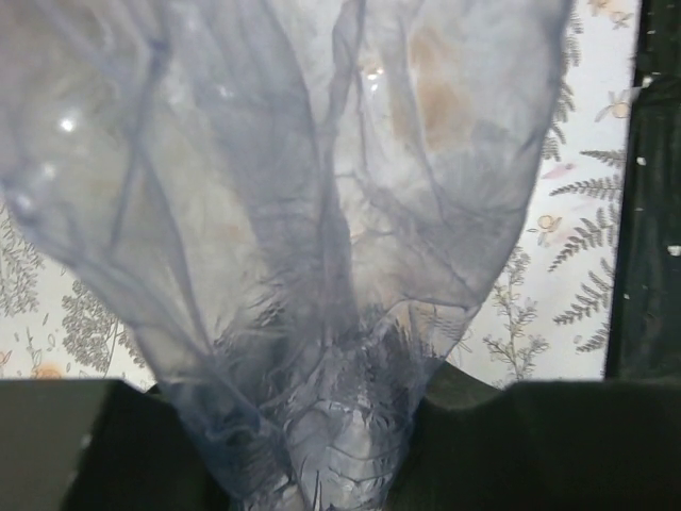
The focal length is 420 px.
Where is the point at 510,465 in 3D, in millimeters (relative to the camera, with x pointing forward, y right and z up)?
(30, 13, -15)

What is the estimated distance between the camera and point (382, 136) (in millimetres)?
246

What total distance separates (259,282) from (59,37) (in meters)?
0.215

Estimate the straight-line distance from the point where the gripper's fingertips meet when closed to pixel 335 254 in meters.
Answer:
0.105

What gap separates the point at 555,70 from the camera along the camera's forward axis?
0.235 metres

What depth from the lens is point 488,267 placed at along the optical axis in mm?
240

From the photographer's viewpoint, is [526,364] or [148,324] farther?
[148,324]

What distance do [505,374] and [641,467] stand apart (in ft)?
0.748

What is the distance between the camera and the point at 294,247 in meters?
0.258

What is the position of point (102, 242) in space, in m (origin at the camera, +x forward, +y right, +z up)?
(0.277, -0.153, 0.012)

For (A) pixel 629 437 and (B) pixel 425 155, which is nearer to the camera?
(A) pixel 629 437

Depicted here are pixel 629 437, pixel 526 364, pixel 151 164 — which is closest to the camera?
pixel 629 437

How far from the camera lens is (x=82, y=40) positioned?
274 millimetres

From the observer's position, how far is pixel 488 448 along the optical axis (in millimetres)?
30

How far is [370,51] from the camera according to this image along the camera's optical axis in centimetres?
24.7

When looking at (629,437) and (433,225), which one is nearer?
(629,437)

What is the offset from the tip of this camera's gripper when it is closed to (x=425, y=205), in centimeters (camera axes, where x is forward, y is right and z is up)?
(9.4, 5.6, 4.9)

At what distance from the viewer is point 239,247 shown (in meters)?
0.265

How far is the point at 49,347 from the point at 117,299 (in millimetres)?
63

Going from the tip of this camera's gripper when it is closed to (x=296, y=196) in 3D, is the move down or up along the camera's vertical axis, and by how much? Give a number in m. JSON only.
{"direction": "up", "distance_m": 0.057}

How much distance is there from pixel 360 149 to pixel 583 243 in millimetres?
137

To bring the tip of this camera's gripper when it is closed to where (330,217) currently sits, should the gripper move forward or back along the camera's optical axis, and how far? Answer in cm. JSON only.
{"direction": "forward", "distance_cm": 10.2}

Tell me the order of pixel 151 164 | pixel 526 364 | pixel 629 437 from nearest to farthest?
1. pixel 629 437
2. pixel 526 364
3. pixel 151 164

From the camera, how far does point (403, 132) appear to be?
0.244m

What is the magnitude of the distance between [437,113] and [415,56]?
0.036 meters

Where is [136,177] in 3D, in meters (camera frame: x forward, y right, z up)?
(0.272, -0.128, 0.054)

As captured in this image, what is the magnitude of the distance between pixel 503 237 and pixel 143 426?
23.8 centimetres
